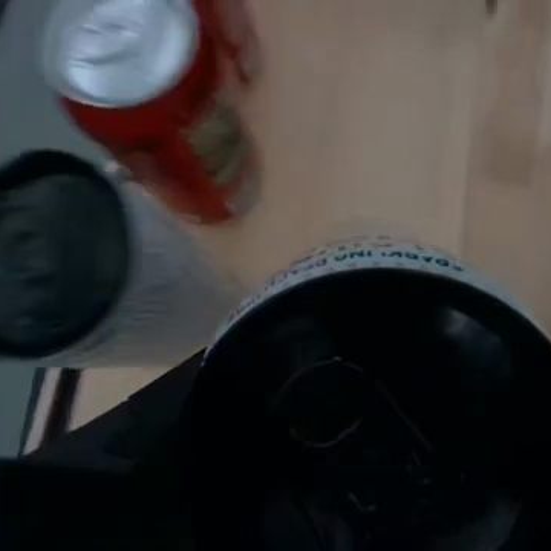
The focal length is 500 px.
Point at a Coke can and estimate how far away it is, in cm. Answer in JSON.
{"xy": [132, 60], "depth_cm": 17.3}
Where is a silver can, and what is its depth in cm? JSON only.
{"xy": [77, 283], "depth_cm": 12.7}
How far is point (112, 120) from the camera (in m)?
0.180
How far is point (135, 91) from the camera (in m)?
0.173
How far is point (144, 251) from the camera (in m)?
0.127
